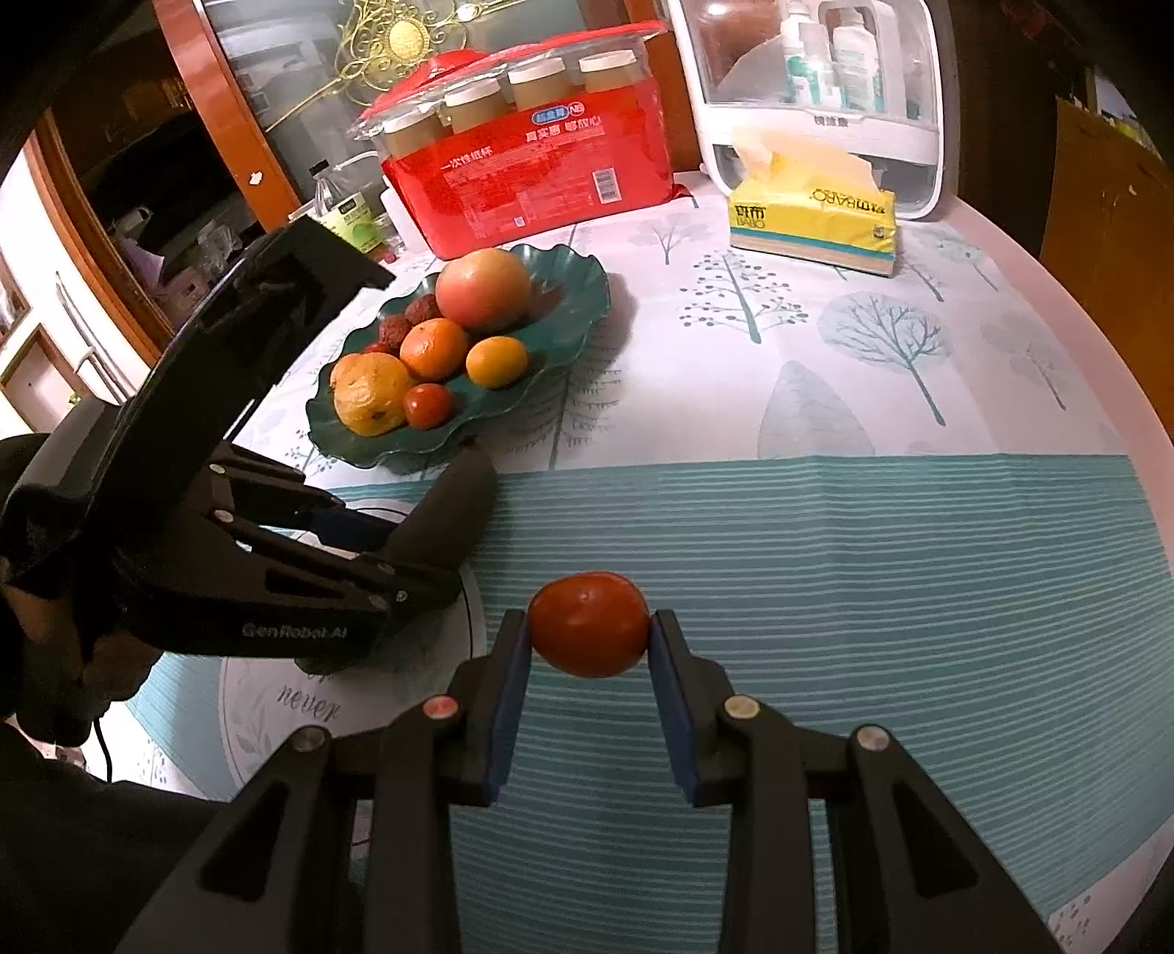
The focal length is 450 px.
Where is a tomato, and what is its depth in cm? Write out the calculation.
Location: (585, 621)
Endpoints: (583, 573), (594, 677)
Size in pixels = √((594 - 583)² + (677 - 573)²) = 105 px
Real size ≈ 2.8 cm
Distance from the camera = focal length × real size / size in pixels = 450 × 2.8 / 105 = 12.0 cm
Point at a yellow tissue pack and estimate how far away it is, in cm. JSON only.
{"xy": [805, 200], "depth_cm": 24.4}
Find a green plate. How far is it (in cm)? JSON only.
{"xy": [572, 296], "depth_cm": 29.3}
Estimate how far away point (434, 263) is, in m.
0.46
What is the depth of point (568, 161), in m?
0.35
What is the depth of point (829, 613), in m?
0.15
